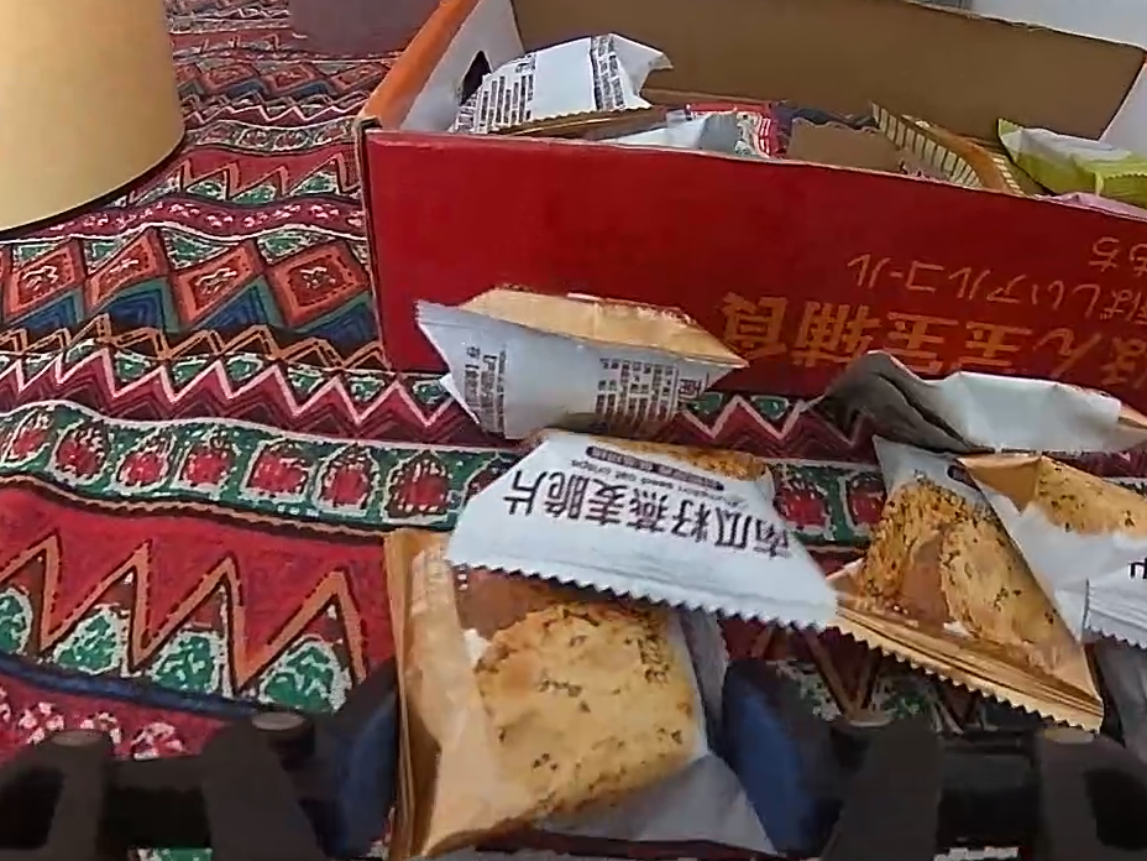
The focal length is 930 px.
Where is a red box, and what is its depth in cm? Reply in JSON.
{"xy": [811, 269], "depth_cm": 21.0}
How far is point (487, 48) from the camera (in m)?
0.32
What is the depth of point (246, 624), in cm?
17.8
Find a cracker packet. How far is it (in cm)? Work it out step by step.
Location: (529, 364)
Edges: (448, 366), (737, 355)
Size in pixels = sqrt((737 - 448)**2 + (366 - 355)**2) = 289 px
Actual size ~ 5.6 cm
Distance = focal length * actual size / size in pixels = 930 * 5.6 / 289 = 18.0 cm
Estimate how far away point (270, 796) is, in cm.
8.1
